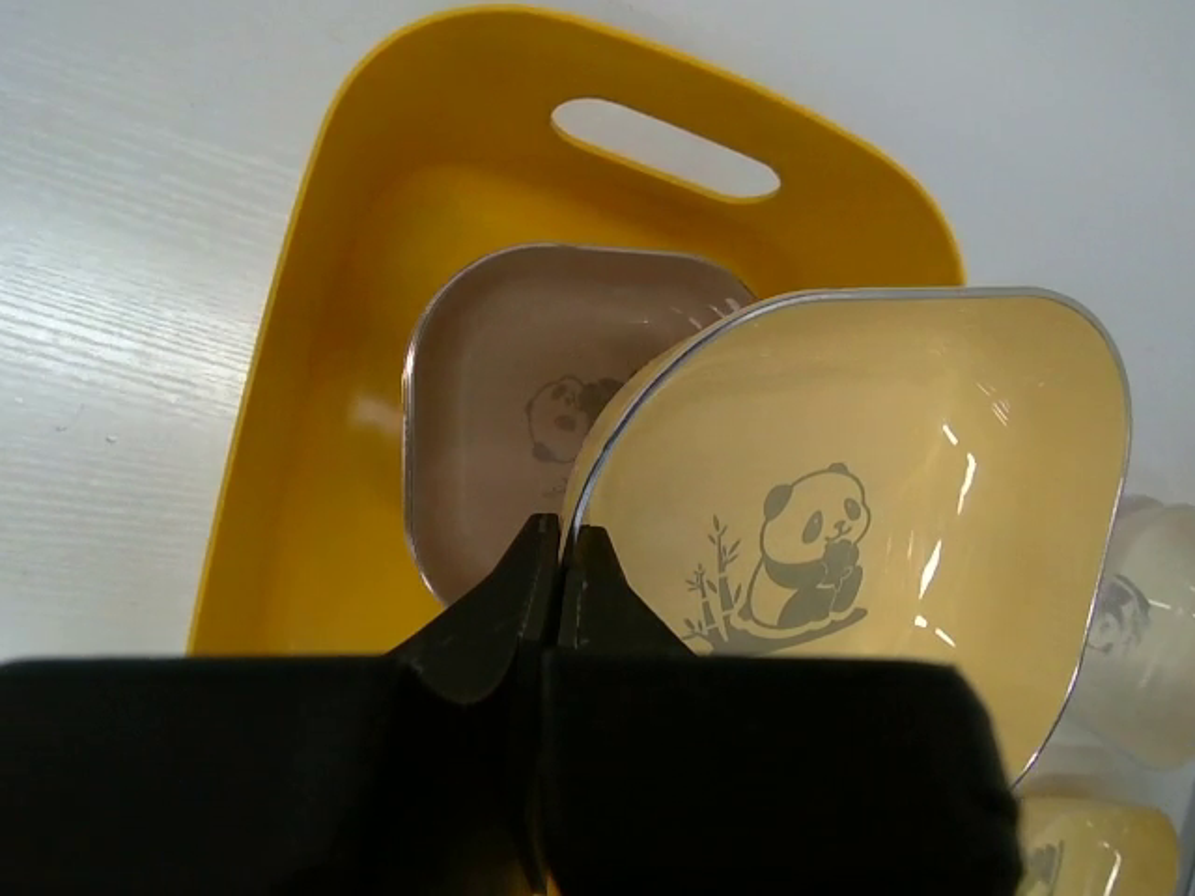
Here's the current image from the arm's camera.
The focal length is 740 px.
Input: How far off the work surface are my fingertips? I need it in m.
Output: 0.166 m.
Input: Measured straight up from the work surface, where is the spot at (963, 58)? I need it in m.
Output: 0.000 m.
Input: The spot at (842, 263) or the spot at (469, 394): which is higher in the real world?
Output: The spot at (842, 263).
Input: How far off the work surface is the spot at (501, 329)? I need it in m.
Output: 0.034 m.
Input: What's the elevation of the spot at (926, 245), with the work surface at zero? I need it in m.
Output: 0.109 m.
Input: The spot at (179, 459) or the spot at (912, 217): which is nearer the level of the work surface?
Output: The spot at (179, 459).
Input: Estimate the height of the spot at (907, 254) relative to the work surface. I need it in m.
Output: 0.102 m.
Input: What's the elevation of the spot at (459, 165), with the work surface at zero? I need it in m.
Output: 0.017 m.
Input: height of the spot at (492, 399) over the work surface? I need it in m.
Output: 0.028 m.
